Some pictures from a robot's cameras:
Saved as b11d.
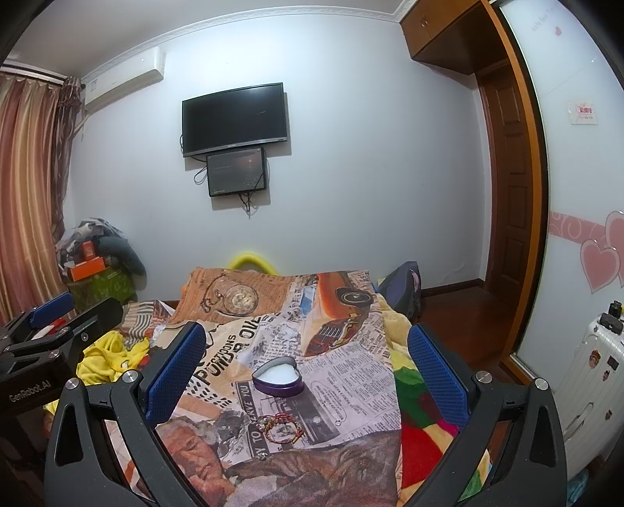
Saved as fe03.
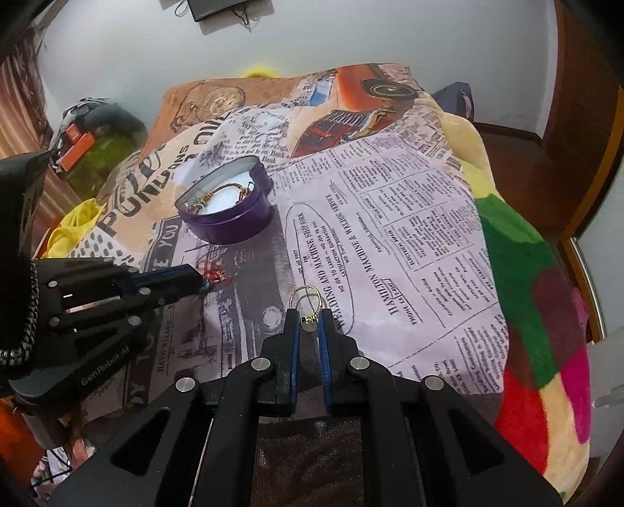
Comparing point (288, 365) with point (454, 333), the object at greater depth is point (454, 333).
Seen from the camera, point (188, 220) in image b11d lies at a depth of 1.59 meters.
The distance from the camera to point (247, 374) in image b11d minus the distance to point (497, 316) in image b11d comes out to -0.92 meters.
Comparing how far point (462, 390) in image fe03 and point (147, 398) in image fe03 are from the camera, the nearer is point (462, 390) in image fe03.
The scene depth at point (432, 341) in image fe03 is 0.11 meters.
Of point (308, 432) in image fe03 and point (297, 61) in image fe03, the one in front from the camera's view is point (308, 432) in image fe03.
